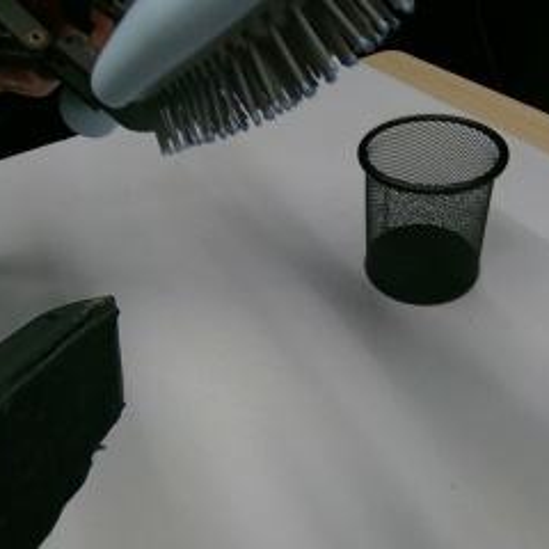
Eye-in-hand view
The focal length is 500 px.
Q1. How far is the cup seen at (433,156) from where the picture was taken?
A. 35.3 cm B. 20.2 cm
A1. A. 35.3 cm

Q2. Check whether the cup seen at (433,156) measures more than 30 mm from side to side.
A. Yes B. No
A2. A. Yes

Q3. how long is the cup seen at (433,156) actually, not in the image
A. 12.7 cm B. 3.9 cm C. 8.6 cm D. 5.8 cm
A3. A. 12.7 cm

